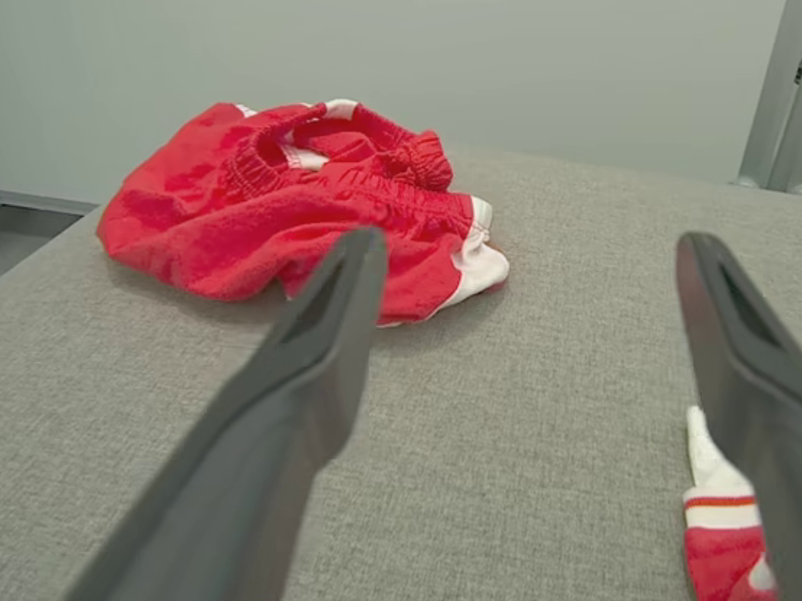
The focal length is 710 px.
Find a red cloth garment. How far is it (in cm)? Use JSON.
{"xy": [228, 215], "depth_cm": 30.8}
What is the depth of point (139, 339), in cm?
29.9
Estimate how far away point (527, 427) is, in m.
0.268
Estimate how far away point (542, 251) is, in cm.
37.3
